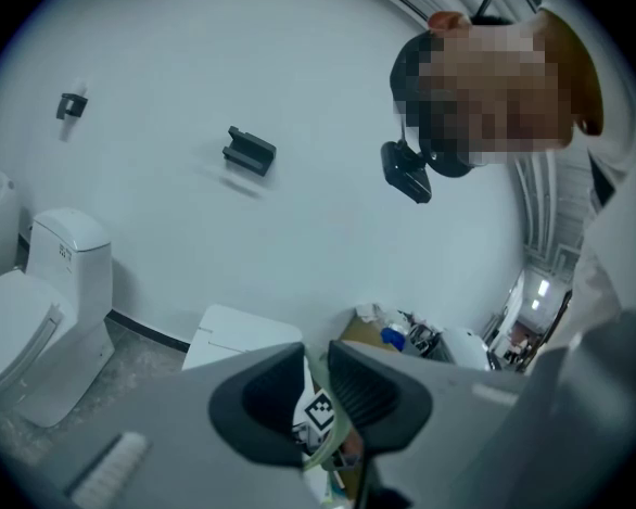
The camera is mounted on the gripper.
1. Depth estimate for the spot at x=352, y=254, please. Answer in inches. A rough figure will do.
It's 30in away.
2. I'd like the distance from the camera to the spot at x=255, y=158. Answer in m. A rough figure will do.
About 0.53m from the camera.
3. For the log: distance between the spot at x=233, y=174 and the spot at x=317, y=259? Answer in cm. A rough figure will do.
Around 49cm, point to point.
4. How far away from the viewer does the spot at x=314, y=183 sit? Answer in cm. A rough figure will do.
The depth is 63cm.
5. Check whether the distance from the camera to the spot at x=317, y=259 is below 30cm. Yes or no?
No.
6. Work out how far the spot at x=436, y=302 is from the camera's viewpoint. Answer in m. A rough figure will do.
Around 1.06m.
